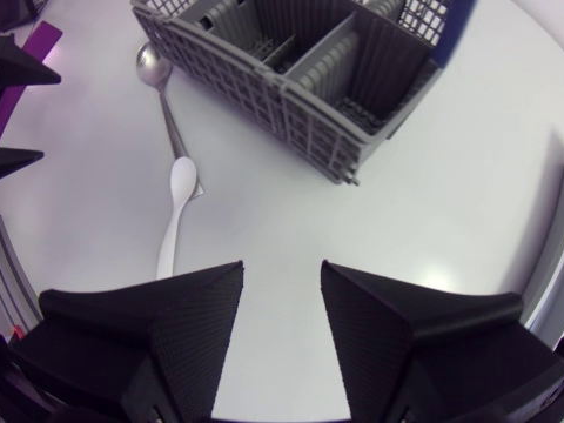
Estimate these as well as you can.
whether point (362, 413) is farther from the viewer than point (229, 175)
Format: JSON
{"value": false}

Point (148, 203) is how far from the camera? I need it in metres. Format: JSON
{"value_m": 0.241}

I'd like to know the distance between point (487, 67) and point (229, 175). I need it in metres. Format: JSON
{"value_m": 0.333}

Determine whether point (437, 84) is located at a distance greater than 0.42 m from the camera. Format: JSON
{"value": false}

